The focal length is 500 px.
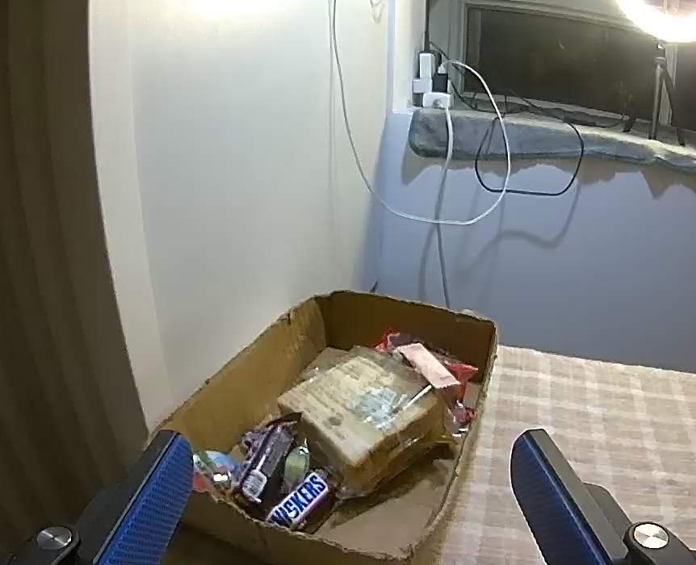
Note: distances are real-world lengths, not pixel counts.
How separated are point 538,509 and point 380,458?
186 millimetres

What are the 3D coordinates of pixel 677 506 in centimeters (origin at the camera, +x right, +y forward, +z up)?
(22.4, 25.7, -15.0)

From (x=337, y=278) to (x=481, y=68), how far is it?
0.973 m

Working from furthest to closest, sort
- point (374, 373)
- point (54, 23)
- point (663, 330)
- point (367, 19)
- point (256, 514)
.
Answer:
1. point (663, 330)
2. point (367, 19)
3. point (374, 373)
4. point (256, 514)
5. point (54, 23)

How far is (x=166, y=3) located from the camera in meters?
0.246

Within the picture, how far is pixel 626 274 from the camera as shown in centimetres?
72.8

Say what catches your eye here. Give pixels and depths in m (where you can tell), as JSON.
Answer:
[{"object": "shallow cardboard box", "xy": [313, 546], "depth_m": 0.192}, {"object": "large tan clear-wrapped pack", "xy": [362, 409]}]

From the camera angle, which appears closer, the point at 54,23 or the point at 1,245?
the point at 54,23

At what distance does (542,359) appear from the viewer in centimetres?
42.9

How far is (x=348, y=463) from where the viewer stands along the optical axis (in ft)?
0.851

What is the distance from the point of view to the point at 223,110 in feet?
1.096

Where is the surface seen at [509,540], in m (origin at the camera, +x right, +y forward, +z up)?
(0.094, 0.250, -0.149)

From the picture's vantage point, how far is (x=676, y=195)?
25.69 inches

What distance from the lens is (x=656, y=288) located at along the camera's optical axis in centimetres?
71.7

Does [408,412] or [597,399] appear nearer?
[408,412]

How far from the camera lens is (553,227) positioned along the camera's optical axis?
74.5cm

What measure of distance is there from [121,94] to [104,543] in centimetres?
22.6

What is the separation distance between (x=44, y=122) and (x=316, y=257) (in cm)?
37.5
